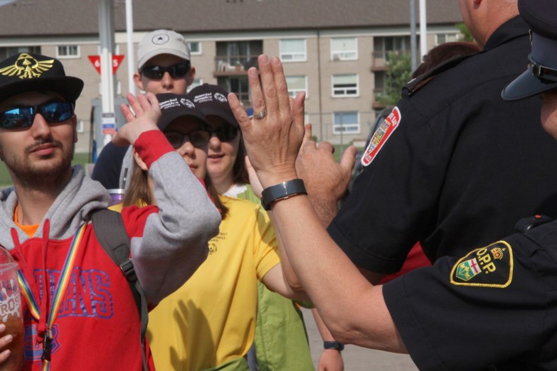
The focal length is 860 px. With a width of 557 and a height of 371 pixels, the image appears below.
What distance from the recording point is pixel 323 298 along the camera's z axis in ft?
6.67

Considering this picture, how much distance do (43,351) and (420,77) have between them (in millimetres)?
1354

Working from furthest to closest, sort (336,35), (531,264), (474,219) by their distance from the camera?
(336,35)
(474,219)
(531,264)

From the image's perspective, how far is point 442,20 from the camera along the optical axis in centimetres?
6566

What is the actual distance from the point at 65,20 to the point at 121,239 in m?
65.5

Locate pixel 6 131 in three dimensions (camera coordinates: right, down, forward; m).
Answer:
(-0.89, -0.18, 2.84)

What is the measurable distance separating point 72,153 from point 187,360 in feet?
3.13

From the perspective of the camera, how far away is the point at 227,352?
340 cm

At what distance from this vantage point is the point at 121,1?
156 ft

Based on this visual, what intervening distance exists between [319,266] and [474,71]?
0.81 metres

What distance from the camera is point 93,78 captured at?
200 feet

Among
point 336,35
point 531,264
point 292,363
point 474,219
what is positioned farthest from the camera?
point 336,35

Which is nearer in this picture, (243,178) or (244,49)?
(243,178)

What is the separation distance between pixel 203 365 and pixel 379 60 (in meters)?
63.6

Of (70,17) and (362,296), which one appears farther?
(70,17)

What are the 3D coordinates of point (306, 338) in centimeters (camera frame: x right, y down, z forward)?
(14, 76, 426)

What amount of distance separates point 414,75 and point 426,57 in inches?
11.0

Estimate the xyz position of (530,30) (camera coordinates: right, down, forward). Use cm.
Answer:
(66, -40, 223)

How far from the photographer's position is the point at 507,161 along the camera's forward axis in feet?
7.66

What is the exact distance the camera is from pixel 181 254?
2.62m

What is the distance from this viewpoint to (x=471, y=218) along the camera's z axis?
2.35m

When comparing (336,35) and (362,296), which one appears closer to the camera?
(362,296)

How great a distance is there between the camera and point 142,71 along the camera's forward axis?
576 cm
